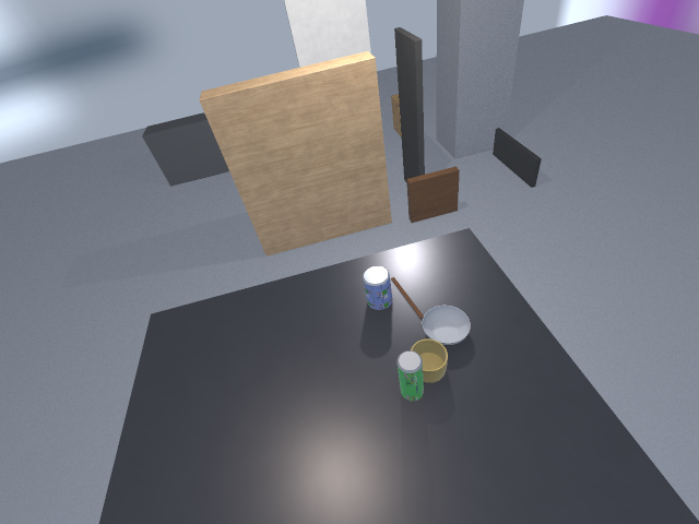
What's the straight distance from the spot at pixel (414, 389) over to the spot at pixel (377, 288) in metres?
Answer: Approx. 0.283 m
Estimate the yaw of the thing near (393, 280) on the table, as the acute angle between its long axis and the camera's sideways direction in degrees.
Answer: Approx. 67 deg
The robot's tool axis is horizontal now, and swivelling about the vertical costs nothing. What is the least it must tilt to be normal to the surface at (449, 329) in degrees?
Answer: Approx. 89 deg
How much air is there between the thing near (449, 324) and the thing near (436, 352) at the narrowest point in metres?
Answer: Approx. 0.014 m
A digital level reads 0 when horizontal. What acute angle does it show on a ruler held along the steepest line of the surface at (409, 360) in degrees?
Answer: Approx. 0 deg
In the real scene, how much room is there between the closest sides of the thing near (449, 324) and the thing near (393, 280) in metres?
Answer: Approx. 0.023 m
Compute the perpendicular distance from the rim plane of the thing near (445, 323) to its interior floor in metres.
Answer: Approx. 0.033 m
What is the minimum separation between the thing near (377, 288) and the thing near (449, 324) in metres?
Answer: Approx. 0.112 m
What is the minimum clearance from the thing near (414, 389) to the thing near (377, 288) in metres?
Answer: Approx. 0.227 m
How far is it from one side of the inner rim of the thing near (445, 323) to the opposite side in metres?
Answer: Approx. 0.117 m
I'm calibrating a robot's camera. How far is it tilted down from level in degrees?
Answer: Approx. 43 deg
